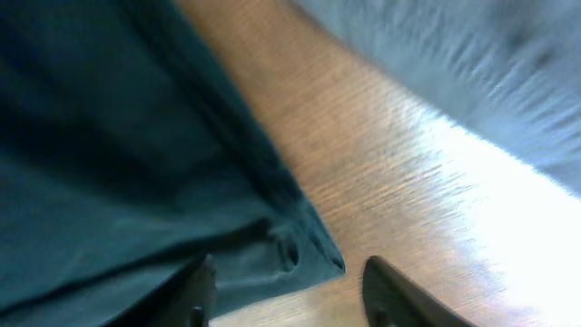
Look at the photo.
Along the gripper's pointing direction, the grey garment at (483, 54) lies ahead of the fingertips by 0.5 in.
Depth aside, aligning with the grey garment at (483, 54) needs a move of 2.1 in right and 2.6 in up.
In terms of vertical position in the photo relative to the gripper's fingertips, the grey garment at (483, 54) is further up.
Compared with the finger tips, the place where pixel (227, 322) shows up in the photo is lower.
